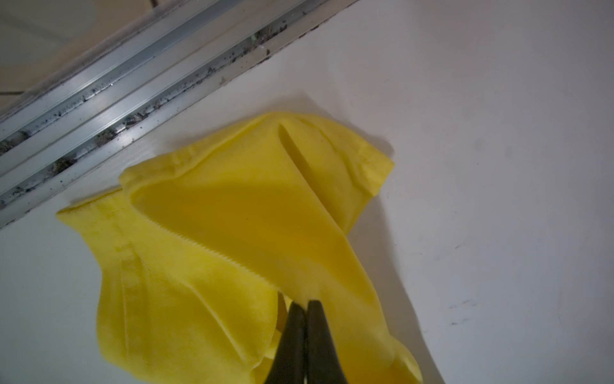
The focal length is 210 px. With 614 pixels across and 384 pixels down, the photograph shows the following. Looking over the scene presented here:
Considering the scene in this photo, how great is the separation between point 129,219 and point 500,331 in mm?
406

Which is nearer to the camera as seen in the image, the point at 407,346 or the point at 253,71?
the point at 253,71

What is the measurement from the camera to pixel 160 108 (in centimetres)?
16.8

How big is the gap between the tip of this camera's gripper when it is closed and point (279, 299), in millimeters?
81

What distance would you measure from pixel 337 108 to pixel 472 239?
18.7cm

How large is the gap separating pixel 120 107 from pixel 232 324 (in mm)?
178

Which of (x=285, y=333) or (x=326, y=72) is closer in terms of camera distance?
(x=285, y=333)

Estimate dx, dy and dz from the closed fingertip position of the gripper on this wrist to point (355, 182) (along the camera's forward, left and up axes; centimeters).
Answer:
(8.1, -4.1, 5.7)

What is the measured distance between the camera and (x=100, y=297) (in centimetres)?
16.4

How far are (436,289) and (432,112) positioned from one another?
0.170 m

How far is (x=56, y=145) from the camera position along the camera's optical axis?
16.6 cm

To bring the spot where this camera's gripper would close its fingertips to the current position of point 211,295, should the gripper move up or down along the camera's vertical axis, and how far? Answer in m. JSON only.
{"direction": "down", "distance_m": 0.022}

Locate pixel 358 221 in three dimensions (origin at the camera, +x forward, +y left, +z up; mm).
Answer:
(193, -47, -25)

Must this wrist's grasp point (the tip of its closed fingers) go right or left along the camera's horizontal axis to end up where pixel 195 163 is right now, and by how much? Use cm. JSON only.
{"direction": "left", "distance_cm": 7.4}

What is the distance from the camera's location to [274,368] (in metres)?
0.060

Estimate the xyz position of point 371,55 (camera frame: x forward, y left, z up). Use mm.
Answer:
(159, -49, 94)

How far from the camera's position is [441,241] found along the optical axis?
0.213 meters

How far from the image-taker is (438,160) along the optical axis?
0.189 meters

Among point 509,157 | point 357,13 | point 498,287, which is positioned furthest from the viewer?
point 498,287

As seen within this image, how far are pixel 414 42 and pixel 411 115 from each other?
0.049m

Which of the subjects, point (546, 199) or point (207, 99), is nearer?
point (207, 99)

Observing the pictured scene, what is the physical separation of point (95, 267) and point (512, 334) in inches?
17.70

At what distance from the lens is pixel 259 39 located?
16.3cm

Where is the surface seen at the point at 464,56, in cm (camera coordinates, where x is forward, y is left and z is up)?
(16.8, -12.4, 9.9)

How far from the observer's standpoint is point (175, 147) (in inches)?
6.17

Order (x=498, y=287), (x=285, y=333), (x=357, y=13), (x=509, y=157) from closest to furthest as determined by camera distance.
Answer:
(x=285, y=333)
(x=357, y=13)
(x=509, y=157)
(x=498, y=287)

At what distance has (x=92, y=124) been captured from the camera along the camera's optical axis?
6.54 inches
